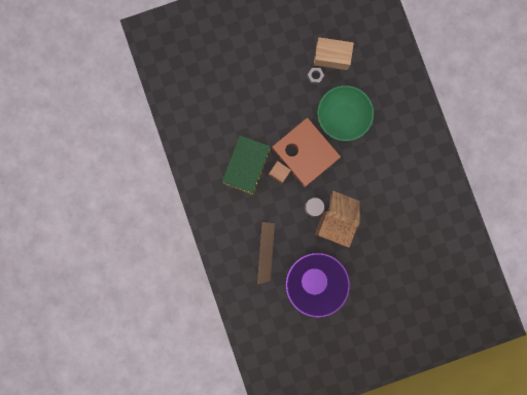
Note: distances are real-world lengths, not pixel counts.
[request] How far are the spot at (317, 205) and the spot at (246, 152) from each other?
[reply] 19.1 cm.
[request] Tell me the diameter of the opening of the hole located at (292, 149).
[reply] 3.0 cm.
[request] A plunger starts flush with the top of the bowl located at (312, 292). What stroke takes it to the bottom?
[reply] 6.7 cm.
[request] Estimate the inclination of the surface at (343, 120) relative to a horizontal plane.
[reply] 0°.
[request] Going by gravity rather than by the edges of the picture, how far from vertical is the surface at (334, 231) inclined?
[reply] 90°.
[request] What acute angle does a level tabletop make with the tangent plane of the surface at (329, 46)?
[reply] 0°.
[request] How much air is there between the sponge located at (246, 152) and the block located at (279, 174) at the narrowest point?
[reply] 1.7 cm.
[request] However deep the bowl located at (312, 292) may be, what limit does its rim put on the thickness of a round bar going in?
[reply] 12.6 cm.
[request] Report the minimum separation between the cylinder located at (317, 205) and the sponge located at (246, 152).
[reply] 11.6 cm.
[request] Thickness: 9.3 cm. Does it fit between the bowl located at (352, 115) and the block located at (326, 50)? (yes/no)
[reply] No.
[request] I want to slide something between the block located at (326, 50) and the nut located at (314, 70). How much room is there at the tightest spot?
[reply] 1.0 cm.
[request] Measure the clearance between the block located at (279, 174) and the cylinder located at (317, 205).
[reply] 6.7 cm.
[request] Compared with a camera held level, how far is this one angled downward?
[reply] 87°.
